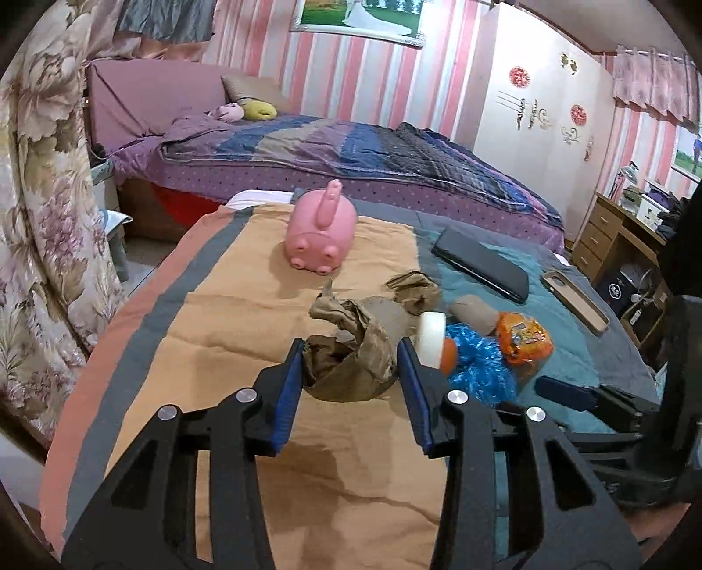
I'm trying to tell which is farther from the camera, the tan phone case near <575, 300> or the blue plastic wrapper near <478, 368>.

tan phone case

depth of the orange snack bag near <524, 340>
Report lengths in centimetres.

20.5

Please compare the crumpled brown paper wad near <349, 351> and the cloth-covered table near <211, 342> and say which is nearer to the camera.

crumpled brown paper wad

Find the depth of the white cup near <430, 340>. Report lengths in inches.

7.1

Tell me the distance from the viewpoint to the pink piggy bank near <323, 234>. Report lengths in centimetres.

26.0

